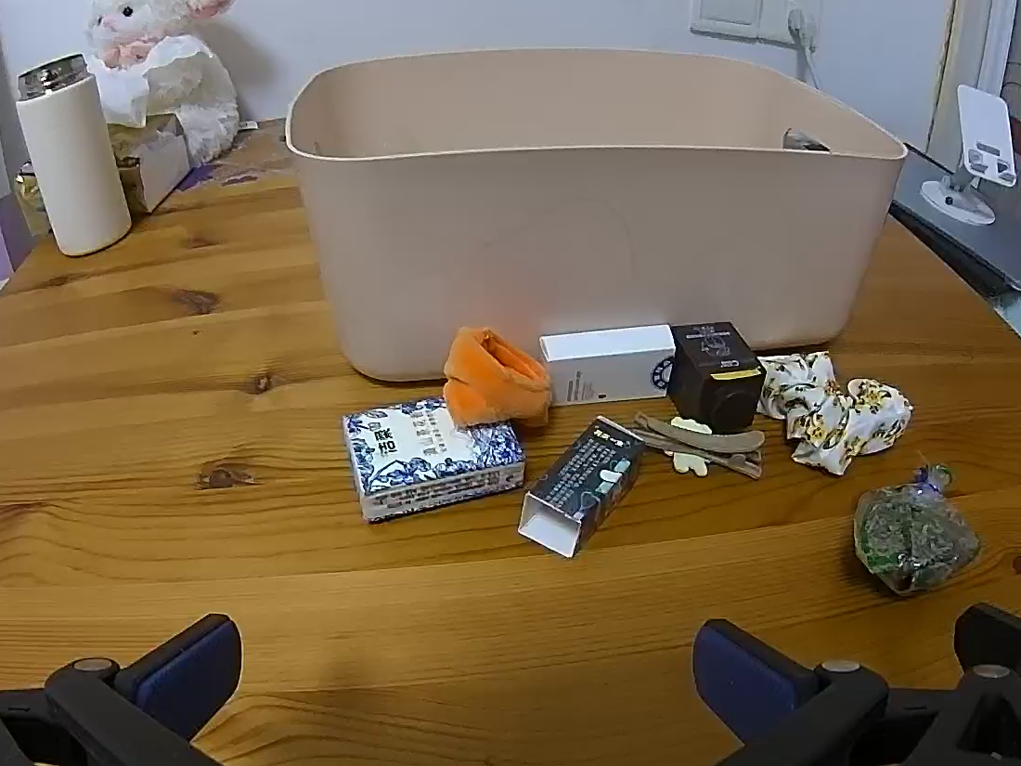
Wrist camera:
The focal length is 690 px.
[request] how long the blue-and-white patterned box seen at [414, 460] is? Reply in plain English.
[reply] It's about 6.4 cm long.
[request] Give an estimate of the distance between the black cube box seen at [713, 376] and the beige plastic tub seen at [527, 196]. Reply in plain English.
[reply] They're about 10.8 cm apart.
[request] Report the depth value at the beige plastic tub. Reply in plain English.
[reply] Estimated at 25.2 cm.
